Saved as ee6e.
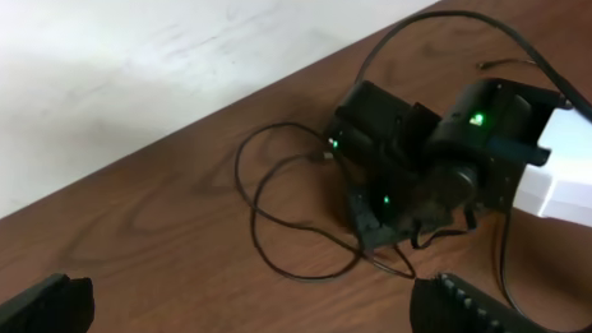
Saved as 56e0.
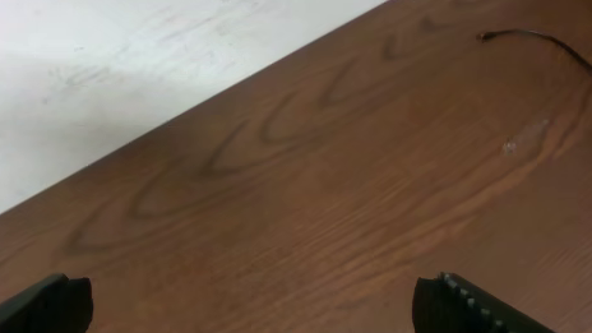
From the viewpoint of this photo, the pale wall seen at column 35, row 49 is 38.8 cm away.
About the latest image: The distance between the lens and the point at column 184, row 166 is 56.6 cm.
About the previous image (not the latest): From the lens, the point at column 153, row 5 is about 41.8 cm away.
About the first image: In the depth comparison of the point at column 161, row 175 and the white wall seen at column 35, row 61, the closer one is the white wall seen at column 35, row 61.
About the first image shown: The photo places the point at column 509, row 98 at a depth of 29.7 cm.
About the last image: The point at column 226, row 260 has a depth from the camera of 50.7 cm.
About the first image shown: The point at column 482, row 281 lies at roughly 52.1 cm from the camera.
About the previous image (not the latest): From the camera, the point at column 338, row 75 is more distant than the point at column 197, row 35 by 18.1 cm.
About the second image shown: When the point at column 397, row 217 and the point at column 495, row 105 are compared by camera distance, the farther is the point at column 495, row 105.
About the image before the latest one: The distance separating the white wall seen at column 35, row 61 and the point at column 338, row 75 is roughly 43.3 cm.
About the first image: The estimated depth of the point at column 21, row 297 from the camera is 7.4 cm.
